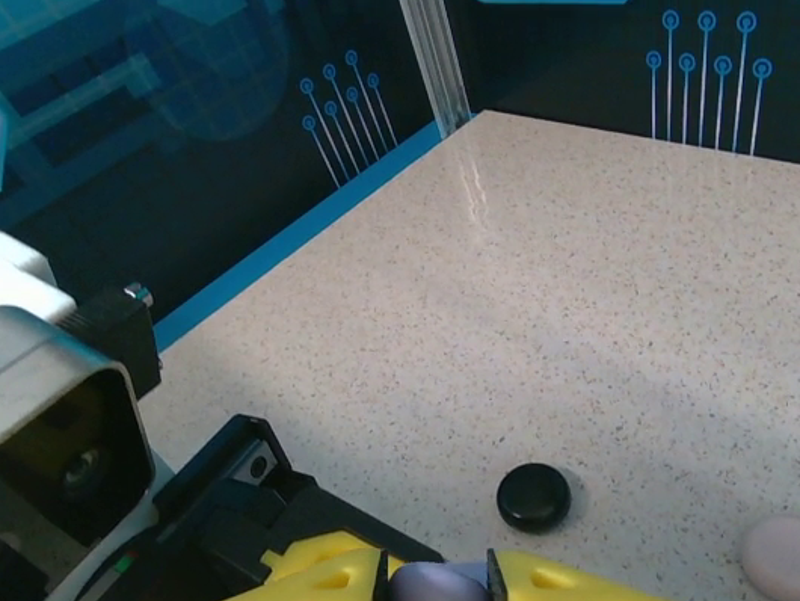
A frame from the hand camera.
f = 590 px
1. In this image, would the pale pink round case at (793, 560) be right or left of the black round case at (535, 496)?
Right
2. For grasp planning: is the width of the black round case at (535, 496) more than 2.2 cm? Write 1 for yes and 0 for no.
1
